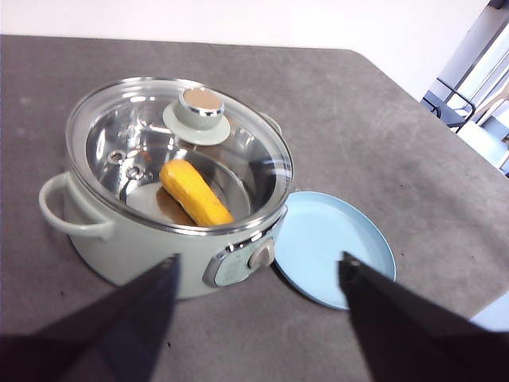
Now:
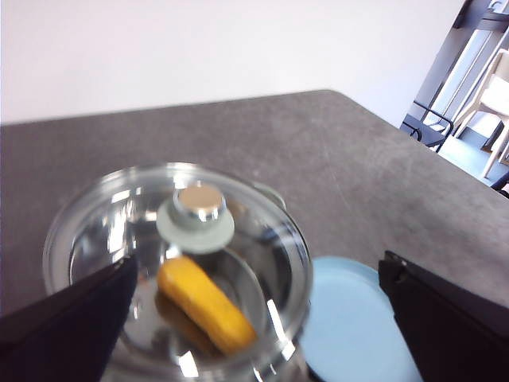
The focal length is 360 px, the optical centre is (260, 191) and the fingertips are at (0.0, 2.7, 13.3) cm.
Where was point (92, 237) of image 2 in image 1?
[109, 127]
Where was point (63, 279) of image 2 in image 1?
[81, 149]
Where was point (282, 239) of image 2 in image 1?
[272, 157]
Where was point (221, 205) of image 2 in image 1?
[220, 108]
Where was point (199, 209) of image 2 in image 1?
[200, 107]
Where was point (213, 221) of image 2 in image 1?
[211, 119]
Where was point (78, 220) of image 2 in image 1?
[98, 110]
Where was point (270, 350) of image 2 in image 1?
[242, 230]
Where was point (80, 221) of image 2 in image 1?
[100, 111]
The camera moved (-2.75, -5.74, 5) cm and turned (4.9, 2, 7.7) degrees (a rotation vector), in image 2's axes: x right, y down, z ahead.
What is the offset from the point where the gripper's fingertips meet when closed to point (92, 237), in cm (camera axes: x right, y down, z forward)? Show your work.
In image 1: (109, 127)
Lens distortion: small
Corrected for the turn = (109, 127) rotated by (-4.9, -2, -7.7) degrees = (90, 179)
Disparity in y = 179 - 237 = -58 px
Pixels from centre = 179 - 191 = -12 px
Depth = (focal length · move down - pixels from centre · move ahead) / disparity = (360 · (-5.74) - (-12) · 5) / (-58) = (-2066.4 - (-60)) / (-58) = -2006.4 / (-58) = 34.6 cm
Right of the camera ≈ -16.0 cm
Down from the camera ≈ 4.4 cm
From the fingertips = (right, down, depth) - fingertips = (-16.0, 4.4, 34.6) - (0.0, 2.7, 13.3) = (-16.0, 1.7, 21.3) cm
Would closing now pinch that exact spot? no
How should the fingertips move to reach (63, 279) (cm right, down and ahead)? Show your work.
In image 1: (81, 149)
Lens distortion: small
Corrected for the turn = (81, 149) rotated by (-4.9, -2, -7.7) degrees = (64, 205)
Disparity in y = 205 - 279 = -74 px
Pixels from centre = 205 - 191 = 14 px
Depth = (focal length · move down - pixels from centre · move ahead) / disparity = (360 · (-5.74) - 14 · 5) / (-74) = (-2066.4 - 70) / (-74) = -2136.4 / (-74) = 28.9 cm
Right of the camera = (x - centre x) · depth / focal length = (63 - 260) · 28.9 / 360 = -15.8 cm
Down from the camera = (y - centre y) · depth / focal length = (279 - 191) · 28.9 / 360 = 7.1 cm
From the fingertips = (right, down, depth) - fingertips = (-15.8, 7.1, 28.9) - (0.0, 2.7, 13.3) = (-15.8, 4.4, 15.6) cm
Would closing now pinch that exact spot? no
